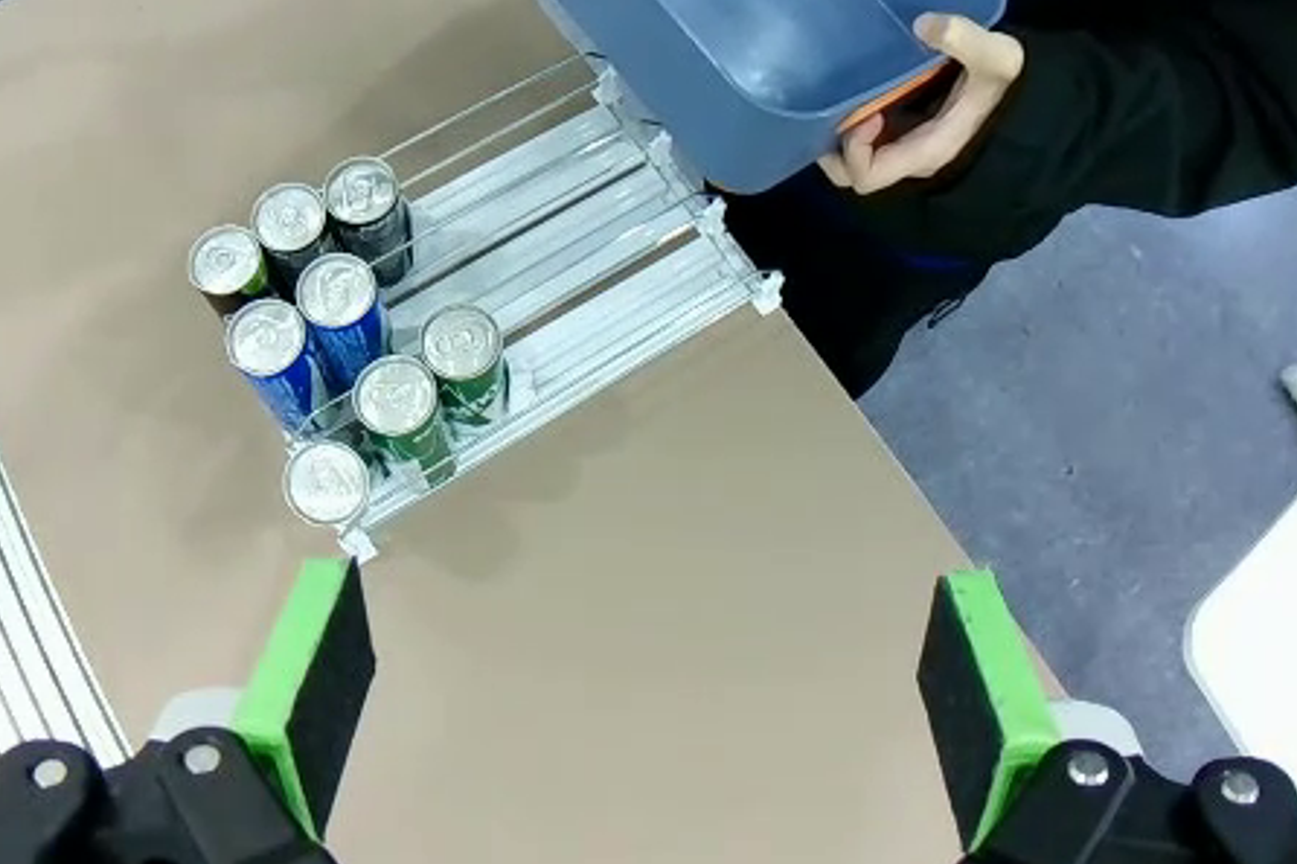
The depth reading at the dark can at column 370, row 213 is 68.9 cm.
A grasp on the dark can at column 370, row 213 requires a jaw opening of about 5.5 cm.
